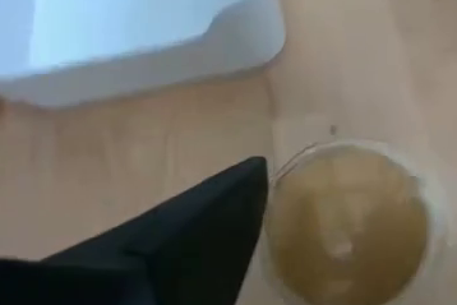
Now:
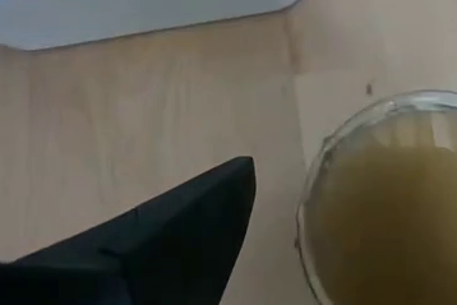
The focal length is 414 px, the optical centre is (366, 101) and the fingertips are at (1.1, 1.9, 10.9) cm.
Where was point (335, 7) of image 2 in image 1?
[304, 60]
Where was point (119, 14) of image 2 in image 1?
[129, 78]
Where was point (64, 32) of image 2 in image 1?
[85, 93]
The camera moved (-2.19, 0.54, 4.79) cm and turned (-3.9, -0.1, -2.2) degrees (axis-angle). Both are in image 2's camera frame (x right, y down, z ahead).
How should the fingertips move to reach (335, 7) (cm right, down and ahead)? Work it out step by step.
In image 1: (304, 60)
Lens distortion: small
Corrected for the turn = (304, 60) rotated by (3.9, 0.1, 2.2) degrees = (306, 29)
Disparity in x = 306 - 335 = -29 px
Pixels from centre = 306 - 366 = -60 px
Depth = (focal length * move right - pixels from centre * move ahead) / disparity = (414 * (-2.19) - (-60) * 4.79) / (-29) = (-906.66 - (-287.4)) / (-29) = -619.26 / (-29) = 21.4 cm
Right of the camera = (x - centre x) * depth / focal length = (335 - 366) * 21.4 / 414 = -1.6 cm
Down from the camera = (y - centre y) * depth / focal length = (7 - 101) * 21.4 / 414 = -4.9 cm
From the fingertips = (right, down, depth) - fingertips = (-1.6, -4.9, 21.4) - (1.1, 1.9, 10.9) = (-2.7, -6.8, 10.5) cm
Is that point where the fingertips would close? no
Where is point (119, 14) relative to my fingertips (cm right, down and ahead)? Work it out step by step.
In image 1: (129, 78)
Lens distortion: small
Corrected for the turn = (129, 78) rotated by (3.9, 0.1, 2.2) degrees = (130, 40)
Disparity in y = 40 - 14 = 26 px
Pixels from centre = 40 - 101 = -61 px
Depth = (focal length * move down - pixels from centre * move ahead) / disparity = (414 * 0.54 - (-61) * 4.79) / 26 = (223.56 - (-292.19)) / 26 = 515.75 / 26 = 19.8 cm
Right of the camera = (x - centre x) * depth / focal length = (119 - 366) * 19.8 / 414 = -11.8 cm
Down from the camera = (y - centre y) * depth / focal length = (14 - 101) * 19.8 / 414 = -4.2 cm
From the fingertips = (right, down, depth) - fingertips = (-11.8, -4.2, 19.8) - (1.1, 1.9, 10.9) = (-12.9, -6.1, 8.9) cm
Is that point where the fingertips would close? no
